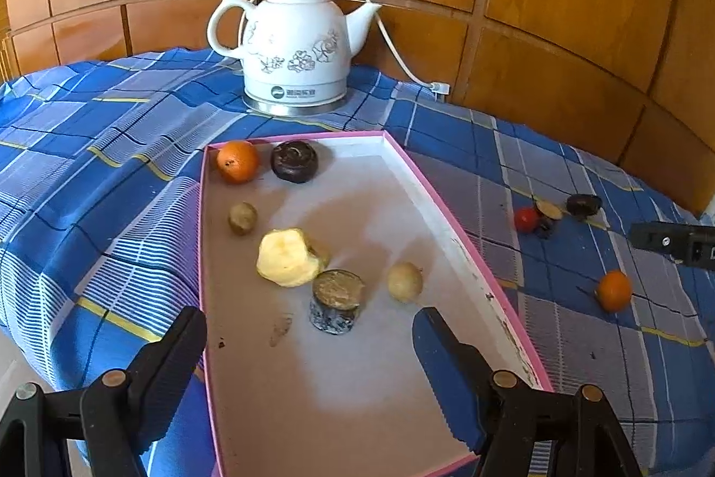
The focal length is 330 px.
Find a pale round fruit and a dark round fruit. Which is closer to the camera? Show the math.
Pale round fruit: pixel (403, 279), depth ≈ 20.8 cm
Dark round fruit: pixel (292, 162), depth ≈ 29.9 cm
Comparison: 20.8 < 29.9
Answer: pale round fruit
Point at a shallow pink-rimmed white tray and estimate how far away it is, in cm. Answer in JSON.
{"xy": [322, 423], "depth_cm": 16.0}
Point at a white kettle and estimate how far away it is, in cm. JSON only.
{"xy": [298, 47], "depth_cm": 36.1}
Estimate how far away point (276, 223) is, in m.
0.272
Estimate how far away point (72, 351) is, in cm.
17.8
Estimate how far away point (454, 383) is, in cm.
7.7
